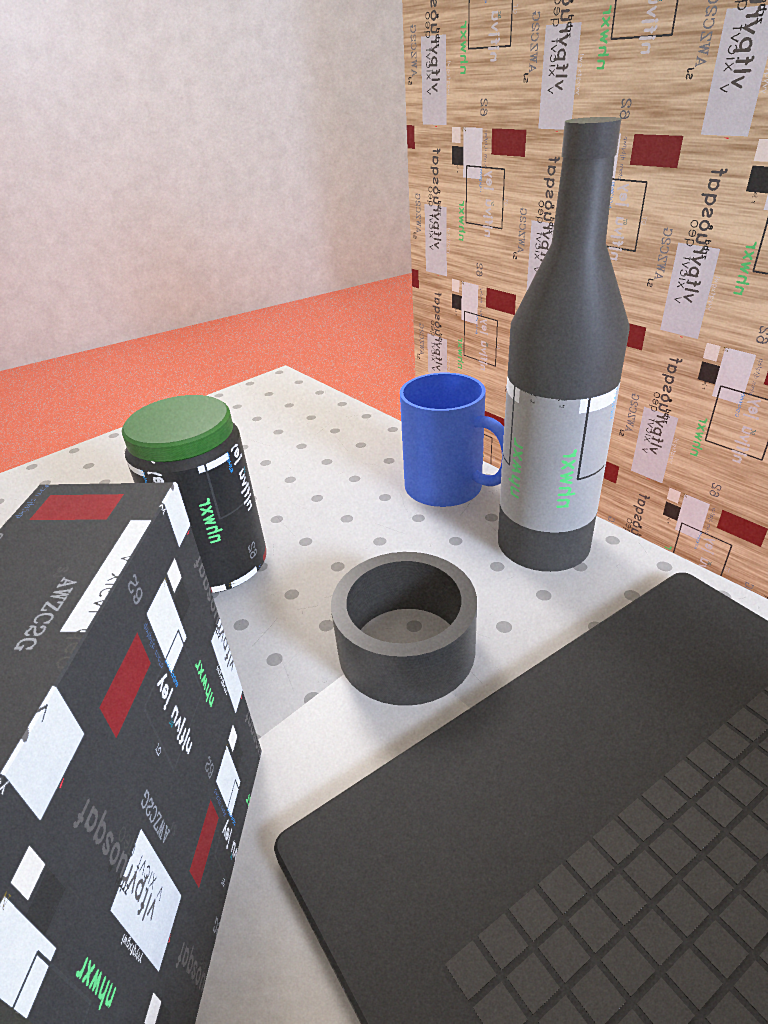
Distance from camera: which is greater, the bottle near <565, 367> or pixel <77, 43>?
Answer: Pixel <77, 43>.
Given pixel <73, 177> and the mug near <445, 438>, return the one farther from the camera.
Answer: Pixel <73, 177>.
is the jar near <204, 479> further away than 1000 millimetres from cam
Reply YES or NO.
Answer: NO.
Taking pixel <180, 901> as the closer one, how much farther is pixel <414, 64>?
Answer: About 522 millimetres.
